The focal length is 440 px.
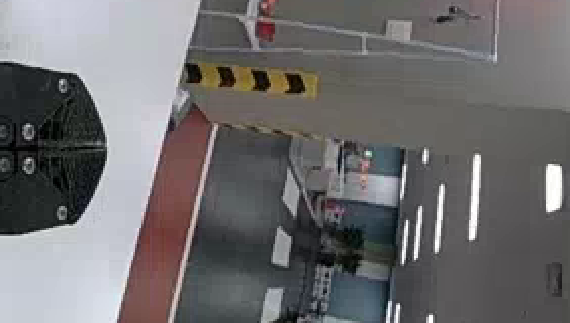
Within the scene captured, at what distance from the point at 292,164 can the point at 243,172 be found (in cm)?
298.9

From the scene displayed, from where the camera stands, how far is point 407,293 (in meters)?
11.338

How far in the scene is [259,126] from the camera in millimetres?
2963

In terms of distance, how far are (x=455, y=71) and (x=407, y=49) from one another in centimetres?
25.3

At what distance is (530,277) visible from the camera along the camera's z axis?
4256 mm

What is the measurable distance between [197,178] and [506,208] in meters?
3.777

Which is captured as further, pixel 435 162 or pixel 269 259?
pixel 435 162

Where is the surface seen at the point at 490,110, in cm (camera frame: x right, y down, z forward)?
(98.4, -25.1, 217.9)

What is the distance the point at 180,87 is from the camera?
2207 millimetres

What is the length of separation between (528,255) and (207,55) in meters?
3.684

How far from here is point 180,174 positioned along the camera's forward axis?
8.972 feet

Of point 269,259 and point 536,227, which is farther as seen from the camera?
point 269,259

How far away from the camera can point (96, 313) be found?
1.537ft

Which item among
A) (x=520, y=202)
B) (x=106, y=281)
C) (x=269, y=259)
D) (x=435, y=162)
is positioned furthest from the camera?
(x=435, y=162)

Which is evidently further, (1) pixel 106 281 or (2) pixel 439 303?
(2) pixel 439 303

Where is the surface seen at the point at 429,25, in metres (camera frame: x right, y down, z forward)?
(0.723, -0.690, 2.241)

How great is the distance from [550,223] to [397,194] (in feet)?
33.309

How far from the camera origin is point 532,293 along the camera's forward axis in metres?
4.178

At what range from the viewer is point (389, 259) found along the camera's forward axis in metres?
14.093

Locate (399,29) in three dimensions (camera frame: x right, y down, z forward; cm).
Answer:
(57.2, -67.1, 223.7)

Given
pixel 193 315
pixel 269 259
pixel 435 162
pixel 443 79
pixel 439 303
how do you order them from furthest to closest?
pixel 435 162 → pixel 439 303 → pixel 269 259 → pixel 193 315 → pixel 443 79

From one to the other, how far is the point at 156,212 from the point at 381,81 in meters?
1.419

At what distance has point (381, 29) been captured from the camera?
7.467 feet
